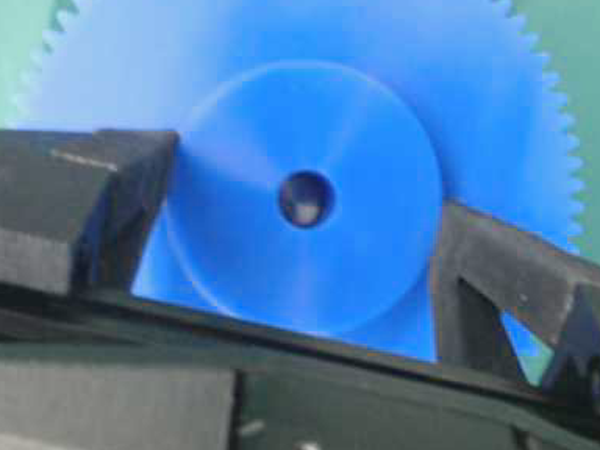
**The surface at (544, 19) — depth in inches?**
12 inches

**The surface at (314, 286) — depth in inches?**
7 inches

**The surface at (425, 72) — depth in inches?**
7 inches

**The surface at (225, 264) — depth in inches?**
7 inches

**The surface at (17, 66) — depth in inches?**
11 inches

